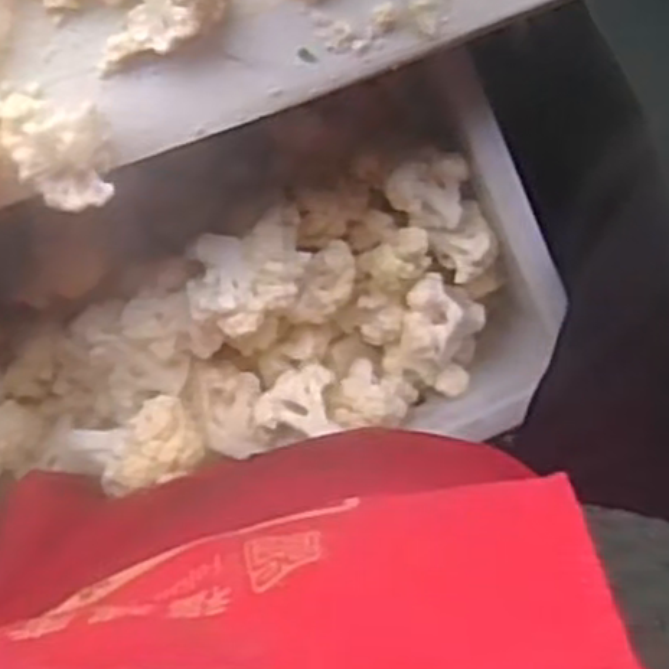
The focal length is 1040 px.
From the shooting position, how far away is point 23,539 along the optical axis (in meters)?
0.466

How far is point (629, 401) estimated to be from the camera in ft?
1.378

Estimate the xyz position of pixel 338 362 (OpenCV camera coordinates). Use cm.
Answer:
(0.1, 1.5, 59.6)

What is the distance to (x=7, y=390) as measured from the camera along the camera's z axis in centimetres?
60.5

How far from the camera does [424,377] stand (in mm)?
583

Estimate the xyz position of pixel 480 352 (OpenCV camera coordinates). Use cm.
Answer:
(8.6, 0.9, 62.8)

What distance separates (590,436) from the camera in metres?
0.448

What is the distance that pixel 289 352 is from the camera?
0.578 m

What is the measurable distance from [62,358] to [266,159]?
16.7cm

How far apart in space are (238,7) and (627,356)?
21.8 centimetres

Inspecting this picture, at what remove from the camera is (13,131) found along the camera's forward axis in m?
0.419

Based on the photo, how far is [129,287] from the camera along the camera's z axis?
1.887ft

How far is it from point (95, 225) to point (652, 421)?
32.1 centimetres

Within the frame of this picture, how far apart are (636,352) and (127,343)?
26.5cm

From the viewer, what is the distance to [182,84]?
1.445ft

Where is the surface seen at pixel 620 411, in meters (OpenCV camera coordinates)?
(0.114, 0.030, 0.428)

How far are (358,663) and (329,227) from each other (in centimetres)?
36.1
